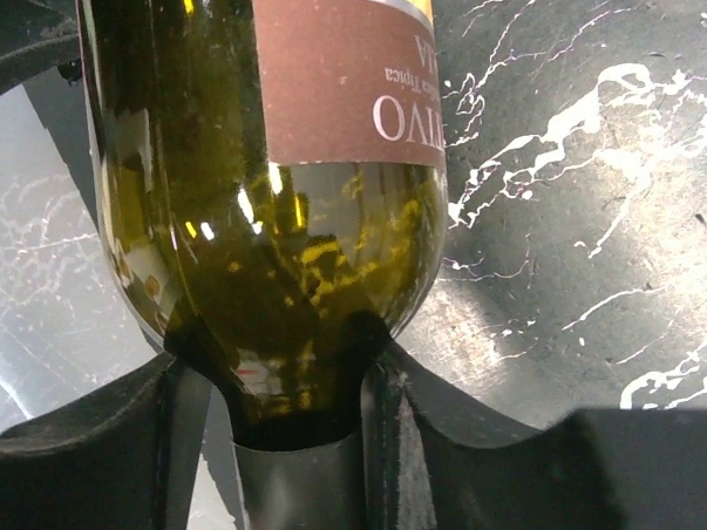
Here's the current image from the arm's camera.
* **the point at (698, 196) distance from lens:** 0.245 meters
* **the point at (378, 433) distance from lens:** 0.105 meters
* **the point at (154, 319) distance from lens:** 0.110 meters
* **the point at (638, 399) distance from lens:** 0.262 meters
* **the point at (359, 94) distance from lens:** 0.107 meters
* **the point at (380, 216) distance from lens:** 0.109 meters
